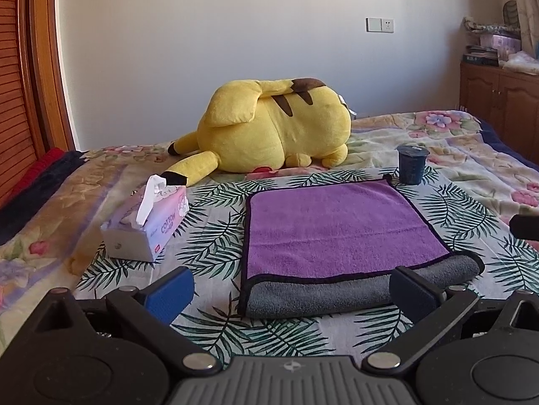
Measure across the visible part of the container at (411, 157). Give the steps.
Real size ~ 8.0 cm
Edges: (410, 185), (413, 145)
Size in the image = sqrt((413 - 410)**2 + (185 - 145)**2) = 40 px
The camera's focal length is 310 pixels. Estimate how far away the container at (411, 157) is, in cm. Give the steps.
Distance = focal length * real size / size in the image = 310 * 8.0 / 40 = 62.0 cm
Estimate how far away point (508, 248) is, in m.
0.39
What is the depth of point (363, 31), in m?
1.55
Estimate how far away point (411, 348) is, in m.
0.06
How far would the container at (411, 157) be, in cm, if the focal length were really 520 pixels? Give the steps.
Distance = focal length * real size / size in the image = 520 * 8.0 / 40 = 104.0 cm
